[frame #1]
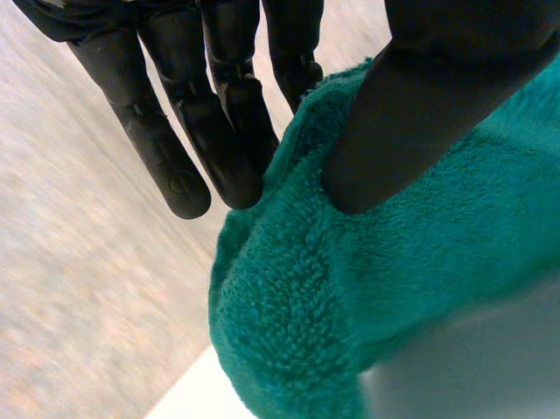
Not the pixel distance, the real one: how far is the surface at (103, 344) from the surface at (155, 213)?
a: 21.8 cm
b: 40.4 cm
a: 21.8 cm
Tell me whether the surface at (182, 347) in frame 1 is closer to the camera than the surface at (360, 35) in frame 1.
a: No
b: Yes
b: Yes
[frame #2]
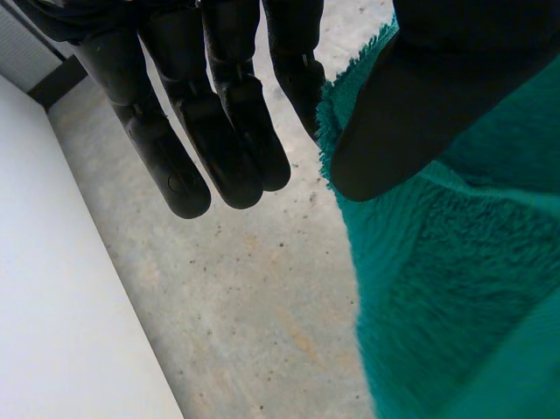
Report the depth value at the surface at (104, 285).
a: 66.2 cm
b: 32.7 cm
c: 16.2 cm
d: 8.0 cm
a: 66.2 cm
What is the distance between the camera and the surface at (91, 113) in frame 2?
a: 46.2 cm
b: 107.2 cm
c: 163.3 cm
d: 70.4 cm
b: 107.2 cm
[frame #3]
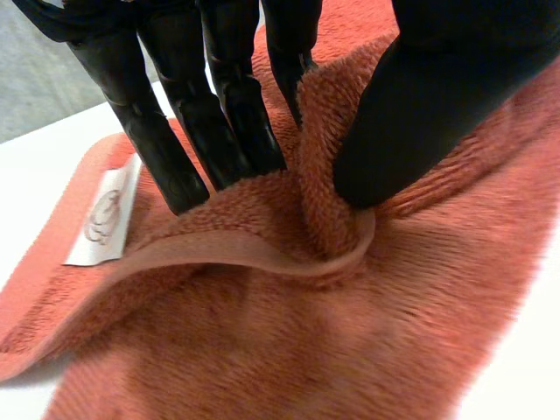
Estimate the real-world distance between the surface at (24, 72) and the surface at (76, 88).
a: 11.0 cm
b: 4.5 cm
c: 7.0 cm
c: 7.0 cm
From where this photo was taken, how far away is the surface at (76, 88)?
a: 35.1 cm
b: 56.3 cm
b: 56.3 cm
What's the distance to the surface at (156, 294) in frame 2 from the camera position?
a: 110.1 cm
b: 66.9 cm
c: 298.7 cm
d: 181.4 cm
b: 66.9 cm
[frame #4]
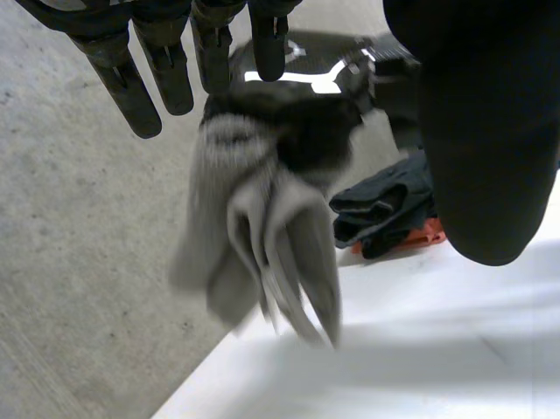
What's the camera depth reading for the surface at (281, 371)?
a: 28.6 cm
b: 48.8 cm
b: 48.8 cm
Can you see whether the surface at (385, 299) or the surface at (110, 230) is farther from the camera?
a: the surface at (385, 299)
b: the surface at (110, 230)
b: the surface at (110, 230)
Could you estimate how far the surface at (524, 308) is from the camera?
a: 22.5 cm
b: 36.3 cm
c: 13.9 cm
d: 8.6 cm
b: 36.3 cm
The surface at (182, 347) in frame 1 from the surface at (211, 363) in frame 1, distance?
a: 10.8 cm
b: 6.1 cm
b: 6.1 cm
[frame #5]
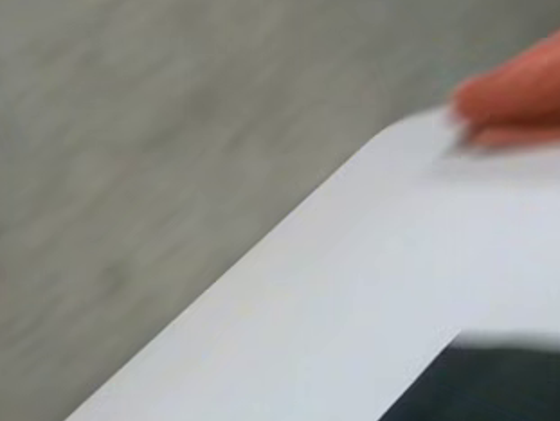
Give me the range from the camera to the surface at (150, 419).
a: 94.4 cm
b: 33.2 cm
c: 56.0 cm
c: 56.0 cm
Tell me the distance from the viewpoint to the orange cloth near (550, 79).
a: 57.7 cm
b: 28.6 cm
a: 57.7 cm
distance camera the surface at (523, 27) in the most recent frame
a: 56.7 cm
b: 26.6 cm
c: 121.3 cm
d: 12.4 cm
c: 121.3 cm
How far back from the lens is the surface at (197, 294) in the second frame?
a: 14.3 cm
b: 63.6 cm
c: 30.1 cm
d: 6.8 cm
b: 63.6 cm
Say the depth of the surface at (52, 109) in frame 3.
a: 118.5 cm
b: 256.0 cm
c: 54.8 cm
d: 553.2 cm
c: 54.8 cm
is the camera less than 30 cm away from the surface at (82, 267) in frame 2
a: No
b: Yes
a: No
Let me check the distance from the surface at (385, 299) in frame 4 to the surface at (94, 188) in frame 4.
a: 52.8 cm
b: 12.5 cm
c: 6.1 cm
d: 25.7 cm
a: 52.8 cm
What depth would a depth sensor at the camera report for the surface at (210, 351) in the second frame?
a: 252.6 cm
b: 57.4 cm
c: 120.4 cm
b: 57.4 cm
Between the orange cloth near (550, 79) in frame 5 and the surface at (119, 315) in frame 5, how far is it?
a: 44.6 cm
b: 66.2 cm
a: 44.6 cm
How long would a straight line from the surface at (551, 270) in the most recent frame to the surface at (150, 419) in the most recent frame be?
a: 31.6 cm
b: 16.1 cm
a: 31.6 cm
